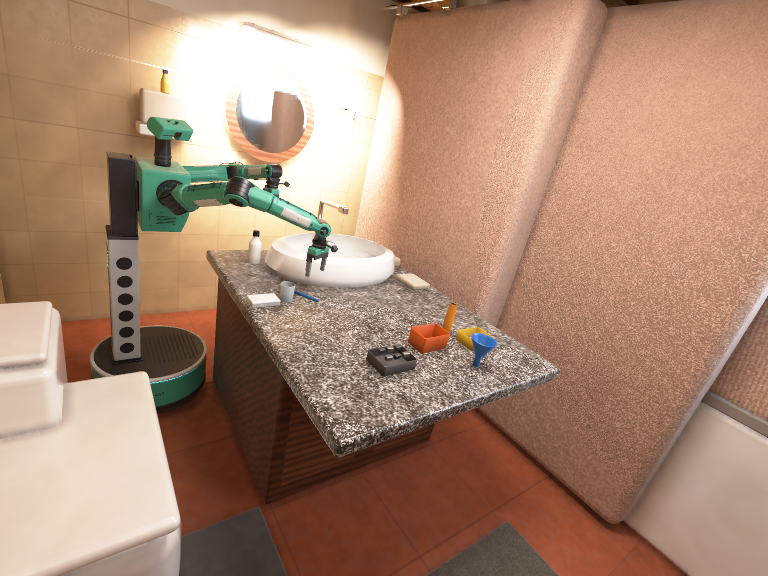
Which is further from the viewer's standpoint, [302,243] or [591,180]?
[302,243]

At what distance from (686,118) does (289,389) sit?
2.045 metres

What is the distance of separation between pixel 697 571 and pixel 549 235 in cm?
179.5

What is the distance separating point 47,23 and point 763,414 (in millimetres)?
4006

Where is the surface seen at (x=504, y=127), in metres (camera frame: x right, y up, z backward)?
(0.668, 0.889, -2.171)

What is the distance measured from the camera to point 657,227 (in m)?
1.803

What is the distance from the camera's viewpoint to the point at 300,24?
2816 millimetres

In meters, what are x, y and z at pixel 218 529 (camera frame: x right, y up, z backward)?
(-0.695, -1.014, -1.645)

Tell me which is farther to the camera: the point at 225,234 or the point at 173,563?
the point at 225,234

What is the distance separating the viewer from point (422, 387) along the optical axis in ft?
4.632

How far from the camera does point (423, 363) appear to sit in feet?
5.130

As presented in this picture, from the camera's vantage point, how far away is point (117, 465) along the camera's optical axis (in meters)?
1.323

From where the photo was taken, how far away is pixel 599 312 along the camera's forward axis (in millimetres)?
2033

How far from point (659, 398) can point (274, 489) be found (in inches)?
72.42

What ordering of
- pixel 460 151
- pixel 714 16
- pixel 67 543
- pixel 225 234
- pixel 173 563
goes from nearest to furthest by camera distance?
1. pixel 67 543
2. pixel 173 563
3. pixel 714 16
4. pixel 460 151
5. pixel 225 234

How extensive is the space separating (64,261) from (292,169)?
1708 mm

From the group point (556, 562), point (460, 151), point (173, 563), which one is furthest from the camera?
point (460, 151)

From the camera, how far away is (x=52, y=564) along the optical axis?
103.2 centimetres

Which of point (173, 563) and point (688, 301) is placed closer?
point (173, 563)

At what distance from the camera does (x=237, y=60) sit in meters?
2.691

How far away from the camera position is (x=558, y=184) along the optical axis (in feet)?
7.117

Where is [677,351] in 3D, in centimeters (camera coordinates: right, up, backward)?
(132.5, -28.7, -176.9)

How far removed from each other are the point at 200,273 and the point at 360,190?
5.186 ft
